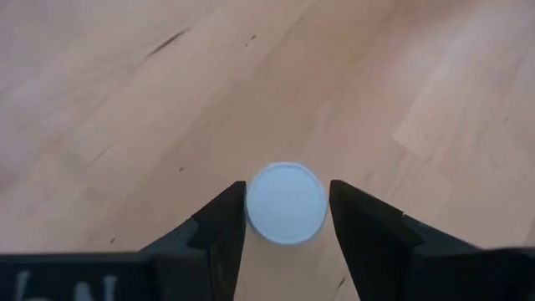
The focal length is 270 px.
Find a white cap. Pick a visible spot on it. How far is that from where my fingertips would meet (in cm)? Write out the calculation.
Where the fingertips would meet: at (292, 195), depth ≈ 10.9 cm
White cap: at (287, 197), depth ≈ 8.8 cm
Forward = object depth − fingertip depth = 8.8 − 10.9 = -2.1 cm
Right of the fingertips ≈ -0.4 cm
Down from the fingertips ≈ -0.3 cm
Straight-line distance = √(forward² + right² + down²) = √((-2.1)² + (-0.4)² + (-0.3)²) = 2.2 cm
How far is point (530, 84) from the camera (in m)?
0.19
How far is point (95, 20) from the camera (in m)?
0.17
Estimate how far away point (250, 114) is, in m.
0.16
